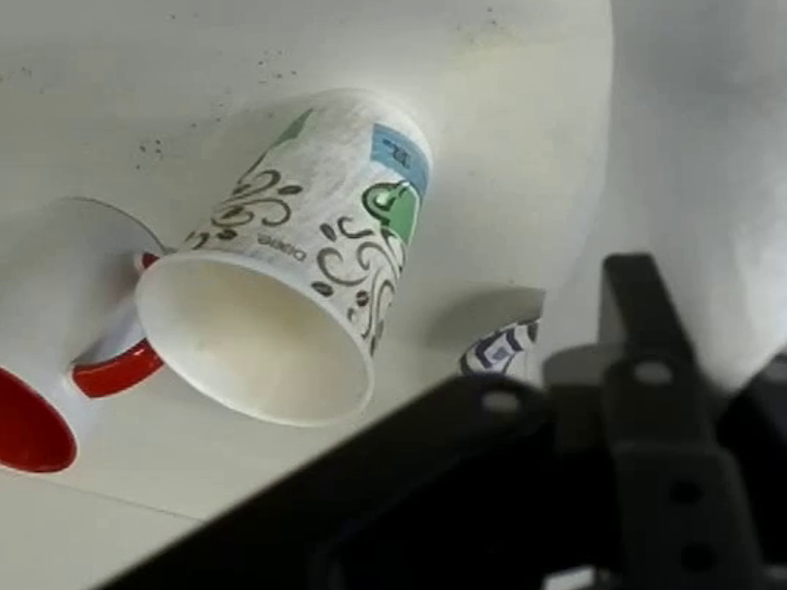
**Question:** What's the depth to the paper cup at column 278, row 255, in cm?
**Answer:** 35.5 cm

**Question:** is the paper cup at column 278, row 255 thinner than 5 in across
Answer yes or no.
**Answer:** Yes

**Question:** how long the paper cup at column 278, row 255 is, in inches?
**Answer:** 4.9 in

